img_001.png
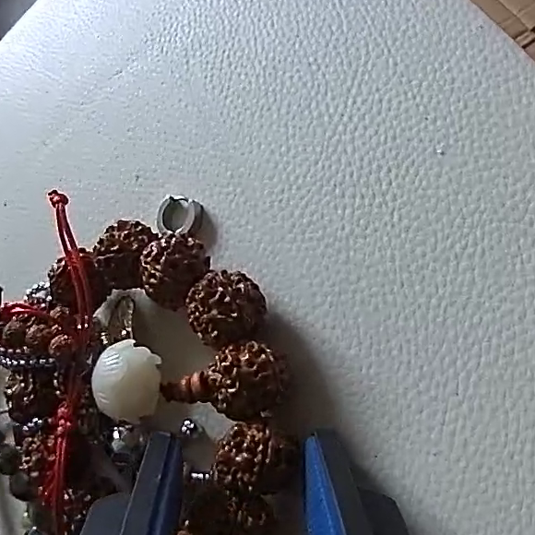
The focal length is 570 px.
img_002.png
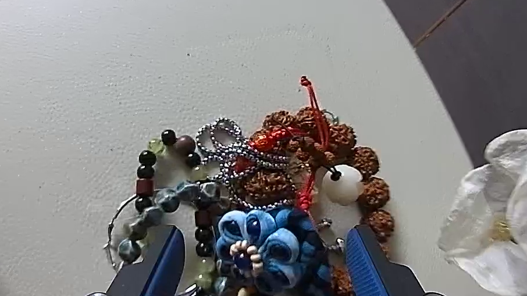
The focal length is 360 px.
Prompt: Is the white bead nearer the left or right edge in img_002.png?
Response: right

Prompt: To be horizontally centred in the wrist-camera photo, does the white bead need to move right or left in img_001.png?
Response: right

